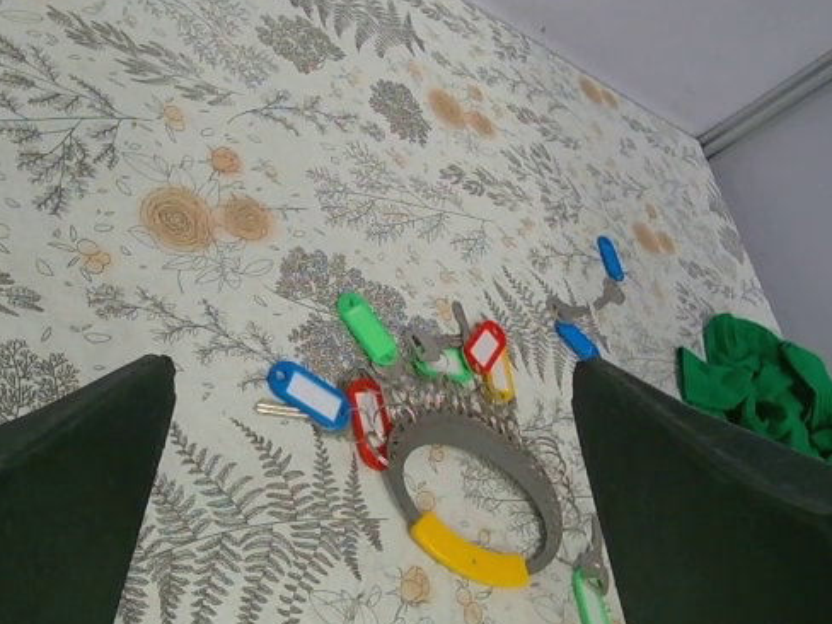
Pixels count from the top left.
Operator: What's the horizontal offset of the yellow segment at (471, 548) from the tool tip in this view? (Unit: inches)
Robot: 1.9 in to the right
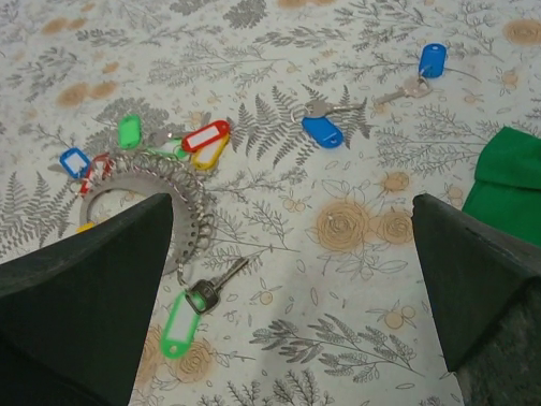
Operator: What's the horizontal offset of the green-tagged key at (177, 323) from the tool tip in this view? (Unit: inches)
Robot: 3.3 in to the left
